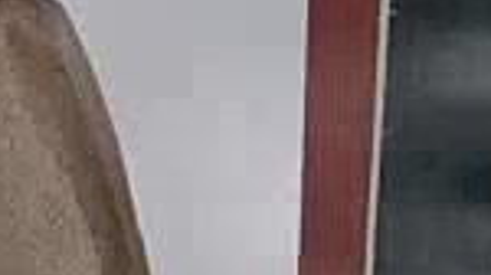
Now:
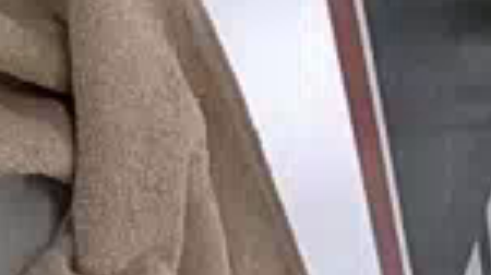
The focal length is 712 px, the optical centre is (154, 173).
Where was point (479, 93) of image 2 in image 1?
[476, 264]
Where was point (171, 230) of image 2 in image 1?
out of view
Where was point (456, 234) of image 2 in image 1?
out of view
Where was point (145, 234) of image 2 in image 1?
out of view
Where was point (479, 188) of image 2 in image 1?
out of view
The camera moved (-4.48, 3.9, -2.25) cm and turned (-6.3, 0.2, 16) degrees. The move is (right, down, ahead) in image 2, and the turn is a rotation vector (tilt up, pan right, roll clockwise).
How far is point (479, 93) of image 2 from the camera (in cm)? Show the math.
Same point in image 1: (476, 264)
Lens distortion: small
Without the rotation = (476, 264) rotated by (6.3, -0.2, -16) degrees = (474, 95)
Parallax in x = 474 - 479 = -5 px, too small to triangulate
Depth by eye: about 504.6 cm
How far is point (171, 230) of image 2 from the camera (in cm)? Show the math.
Same point in image 1: out of view, so can't triangulate
Depth by eye: about 31.1 cm
